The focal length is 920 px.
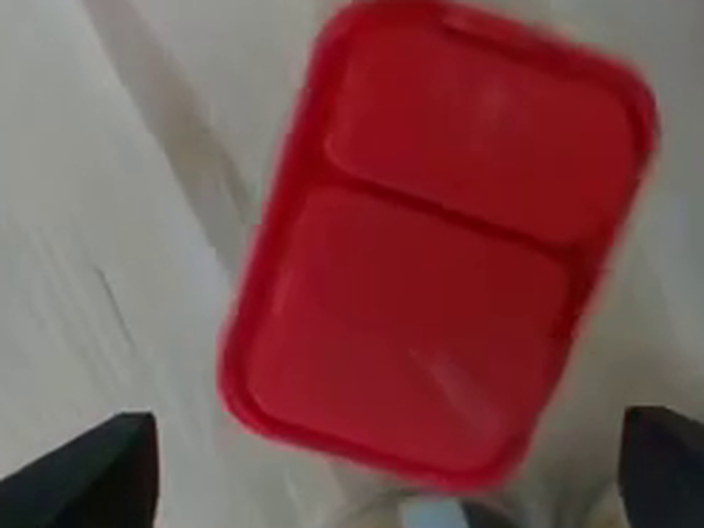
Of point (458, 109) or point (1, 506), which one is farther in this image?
point (458, 109)

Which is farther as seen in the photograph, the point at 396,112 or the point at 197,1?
the point at 197,1

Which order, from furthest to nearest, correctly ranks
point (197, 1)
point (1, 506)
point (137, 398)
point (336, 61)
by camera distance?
point (137, 398) > point (197, 1) > point (336, 61) > point (1, 506)

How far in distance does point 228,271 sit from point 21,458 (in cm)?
7.0

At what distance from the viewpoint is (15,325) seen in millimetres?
210

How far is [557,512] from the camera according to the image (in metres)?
0.225

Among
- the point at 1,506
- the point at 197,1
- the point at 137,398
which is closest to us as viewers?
the point at 1,506

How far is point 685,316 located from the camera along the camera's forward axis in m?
0.216

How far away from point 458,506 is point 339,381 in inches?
3.57

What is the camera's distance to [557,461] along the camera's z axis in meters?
0.224

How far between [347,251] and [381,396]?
0.071 feet

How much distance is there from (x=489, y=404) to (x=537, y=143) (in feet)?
0.122

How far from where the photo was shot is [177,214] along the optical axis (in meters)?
0.205

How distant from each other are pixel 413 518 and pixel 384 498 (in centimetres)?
1.7

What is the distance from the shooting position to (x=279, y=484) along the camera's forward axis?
0.223 metres

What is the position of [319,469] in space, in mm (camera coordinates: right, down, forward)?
(-8, 50, 222)

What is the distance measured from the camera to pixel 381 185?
0.123 metres

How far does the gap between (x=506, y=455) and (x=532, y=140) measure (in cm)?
4.5

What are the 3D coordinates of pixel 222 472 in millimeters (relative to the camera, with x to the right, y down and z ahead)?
(-32, 51, 222)

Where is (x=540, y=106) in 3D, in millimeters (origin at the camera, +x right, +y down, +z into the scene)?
(24, -20, 121)

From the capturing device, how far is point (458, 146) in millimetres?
122

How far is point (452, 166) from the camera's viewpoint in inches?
4.81
